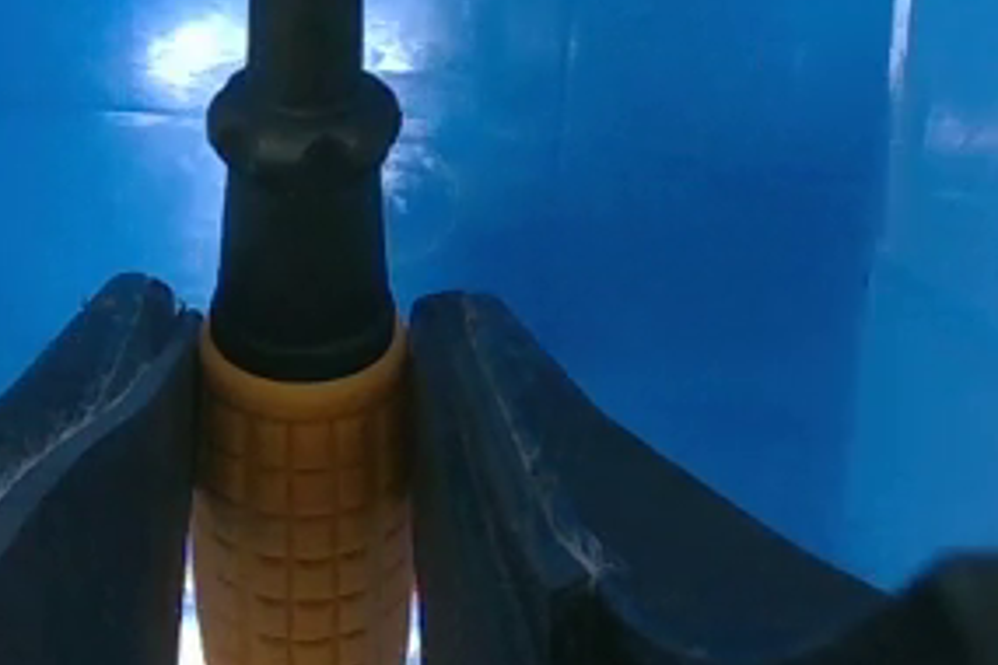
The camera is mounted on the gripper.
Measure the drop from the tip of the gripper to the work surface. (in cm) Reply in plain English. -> The tool tip's height over the work surface is 6.2 cm.
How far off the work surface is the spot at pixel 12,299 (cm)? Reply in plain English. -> Relative to the work surface, the height of the spot at pixel 12,299 is 0.0 cm.
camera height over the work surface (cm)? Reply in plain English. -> The camera is 20.8 cm above the work surface.
